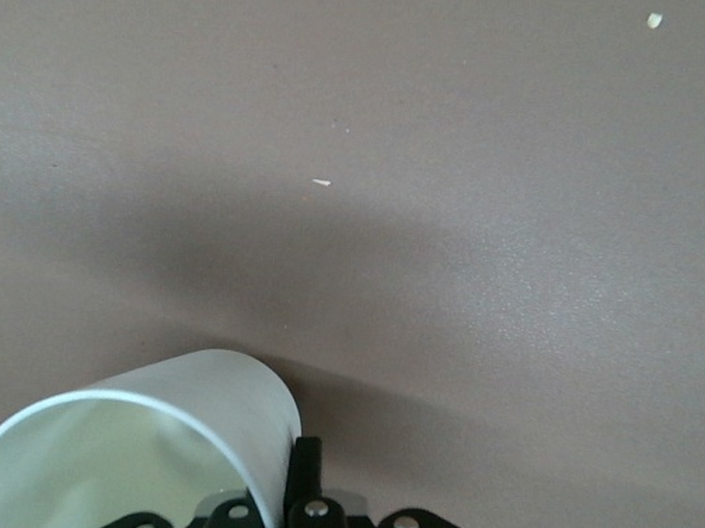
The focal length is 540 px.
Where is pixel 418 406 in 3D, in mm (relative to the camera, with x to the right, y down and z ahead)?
(24, 52, 199)

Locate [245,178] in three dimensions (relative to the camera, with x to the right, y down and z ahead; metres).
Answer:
(-0.040, -0.032, 0.201)

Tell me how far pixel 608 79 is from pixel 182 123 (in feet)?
0.508

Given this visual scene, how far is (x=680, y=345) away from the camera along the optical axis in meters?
0.195

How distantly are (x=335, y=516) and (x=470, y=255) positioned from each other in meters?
0.111

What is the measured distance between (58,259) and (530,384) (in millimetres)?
184

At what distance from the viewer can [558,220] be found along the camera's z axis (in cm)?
19.6

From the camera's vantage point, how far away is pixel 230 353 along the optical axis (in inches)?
7.62

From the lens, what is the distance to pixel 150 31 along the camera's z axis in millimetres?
202

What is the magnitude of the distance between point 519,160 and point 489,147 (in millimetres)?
11

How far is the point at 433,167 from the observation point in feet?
0.649

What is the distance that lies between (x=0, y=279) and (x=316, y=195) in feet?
0.424

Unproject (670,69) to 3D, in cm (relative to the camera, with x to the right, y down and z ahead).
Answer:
(11.1, -6.8, 19.4)

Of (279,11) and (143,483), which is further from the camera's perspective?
(279,11)

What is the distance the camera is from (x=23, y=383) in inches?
8.09

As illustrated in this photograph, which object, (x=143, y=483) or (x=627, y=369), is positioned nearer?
(x=143, y=483)

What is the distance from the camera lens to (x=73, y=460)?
0.487ft

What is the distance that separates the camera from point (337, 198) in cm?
19.9

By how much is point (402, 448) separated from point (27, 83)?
0.201 meters

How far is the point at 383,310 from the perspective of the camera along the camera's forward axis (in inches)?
7.84
